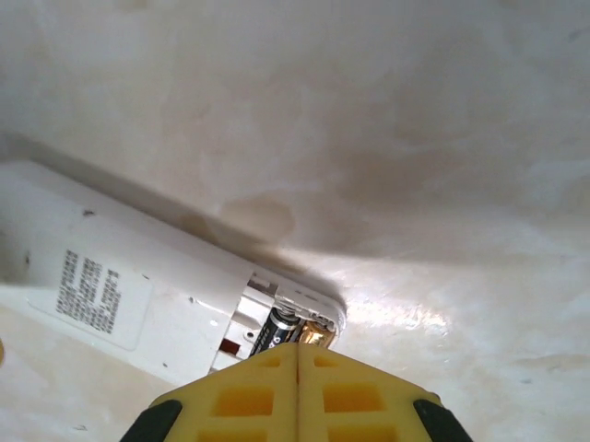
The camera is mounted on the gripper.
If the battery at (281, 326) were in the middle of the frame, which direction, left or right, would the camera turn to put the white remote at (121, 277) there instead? Left.
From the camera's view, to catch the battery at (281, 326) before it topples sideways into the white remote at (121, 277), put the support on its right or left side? Left.
